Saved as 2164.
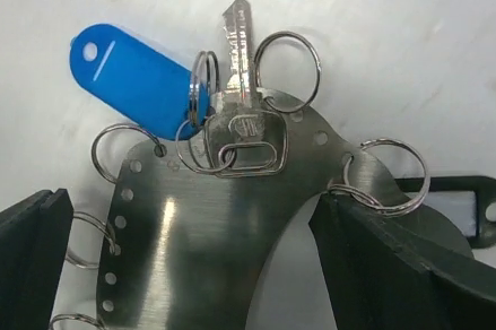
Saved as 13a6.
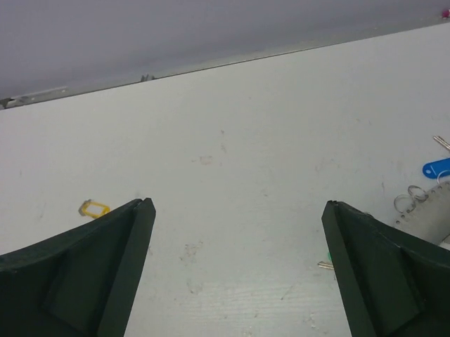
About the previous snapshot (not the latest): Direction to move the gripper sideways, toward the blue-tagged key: left.
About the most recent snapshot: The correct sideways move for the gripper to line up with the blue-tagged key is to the right.
